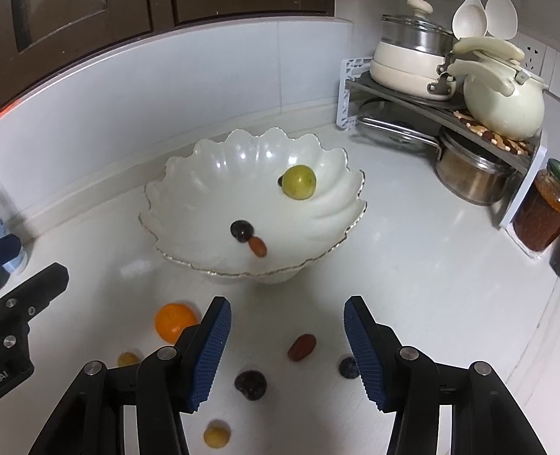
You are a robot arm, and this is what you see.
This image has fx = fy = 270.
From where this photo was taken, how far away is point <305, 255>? 30.1 cm.
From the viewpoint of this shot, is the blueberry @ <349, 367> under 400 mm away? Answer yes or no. Yes.
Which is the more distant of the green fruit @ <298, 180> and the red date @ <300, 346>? The green fruit.
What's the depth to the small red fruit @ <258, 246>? 31.0 cm.
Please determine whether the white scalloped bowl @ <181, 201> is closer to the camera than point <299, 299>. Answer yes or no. No.
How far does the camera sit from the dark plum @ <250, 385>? 20.0 cm.
